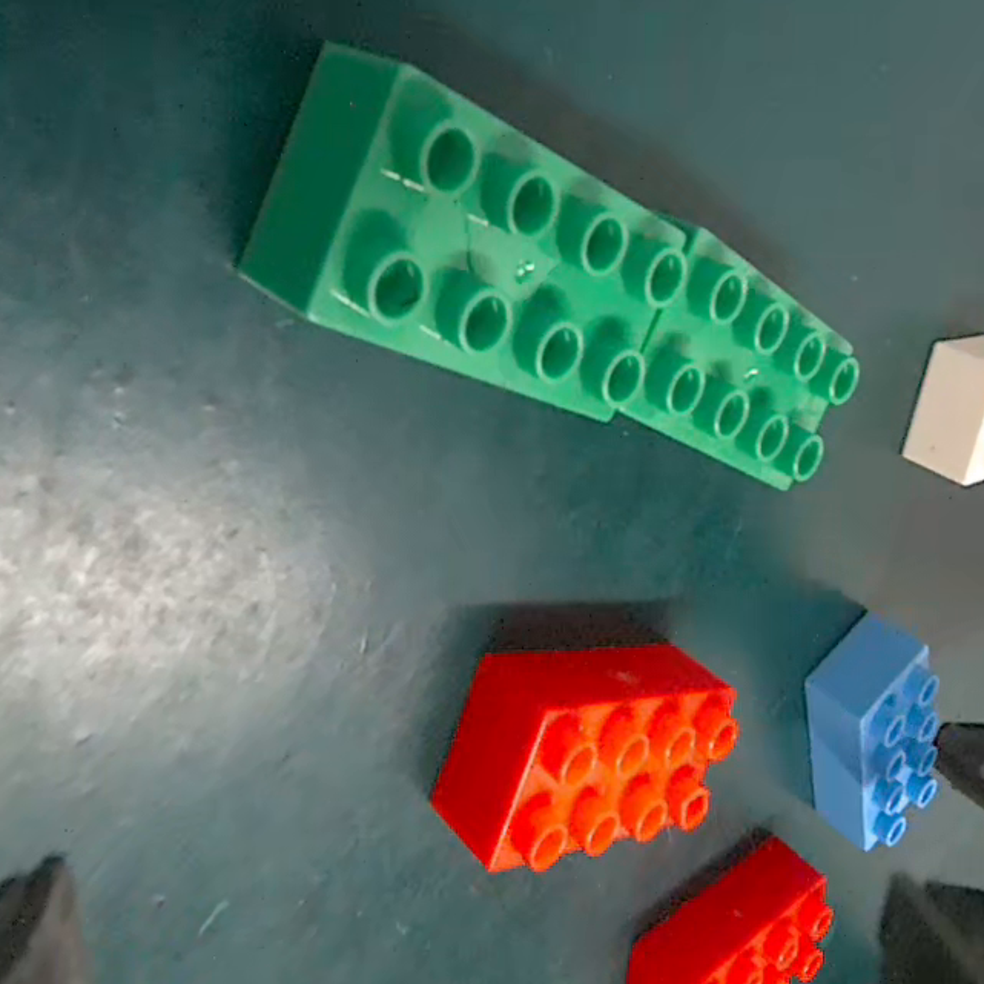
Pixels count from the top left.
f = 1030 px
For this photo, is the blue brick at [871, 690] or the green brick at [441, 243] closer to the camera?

In this photo, of the blue brick at [871, 690] and the green brick at [441, 243], the one closer to the camera is the green brick.

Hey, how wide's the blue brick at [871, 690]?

The estimated width of the blue brick at [871, 690] is 1.5 in.

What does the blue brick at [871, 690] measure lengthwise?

The maximum extent of the blue brick at [871, 690] is roughly 2.5 in.

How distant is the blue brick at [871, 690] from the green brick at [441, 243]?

The 3D distance between the green brick at [441, 243] and the blue brick at [871, 690] comes to 8.2 in.

